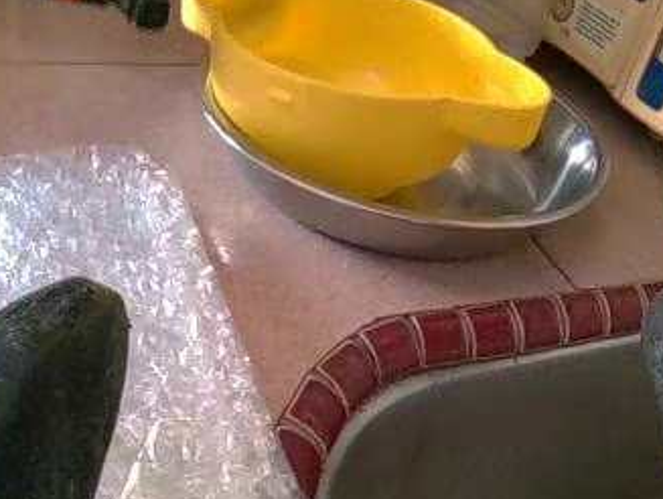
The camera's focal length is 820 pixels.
distance camera the spot at pixel 177,455
Answer in a sentence. Answer: The spot at pixel 177,455 is at a depth of 182 mm.
Estimate the distance between the camera and the spot at pixel 445,264. Answer in a sentence. Answer: Seen from the camera, the spot at pixel 445,264 lies at a depth of 293 mm.
Given 180 mm, is the spot at pixel 497,418 nearer the camera than that? Answer: No
depth of the spot at pixel 272,272
Answer in a sentence. Answer: The estimated depth of the spot at pixel 272,272 from the camera is 268 mm.
Depth reading at the spot at pixel 522,161? Answer in a sentence. Answer: From the lens, the spot at pixel 522,161 is about 348 mm away.
What distance separates the spot at pixel 244,307 from the spot at pixel 177,455? Answer in a sentence. Answer: The 3D distance between the spot at pixel 244,307 and the spot at pixel 177,455 comes to 76 mm.
Quick one: the spot at pixel 244,307 nearer the lens than the spot at pixel 516,252? Answer: Yes
